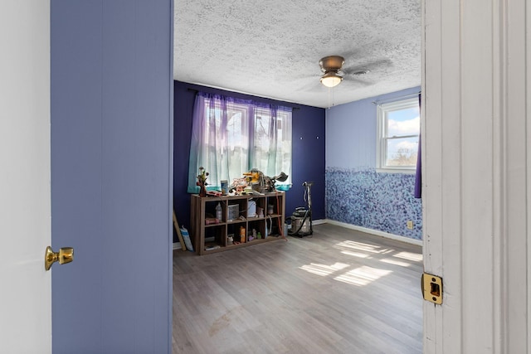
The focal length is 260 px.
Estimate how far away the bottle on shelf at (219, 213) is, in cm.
375.6
